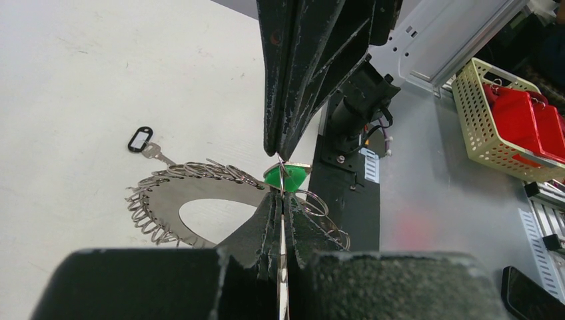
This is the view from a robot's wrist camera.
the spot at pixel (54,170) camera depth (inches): 14
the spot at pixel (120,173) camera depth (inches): 15
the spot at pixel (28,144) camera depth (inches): 14
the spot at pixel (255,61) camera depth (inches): 23
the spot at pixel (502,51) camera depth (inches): 78
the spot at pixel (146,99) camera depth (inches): 18
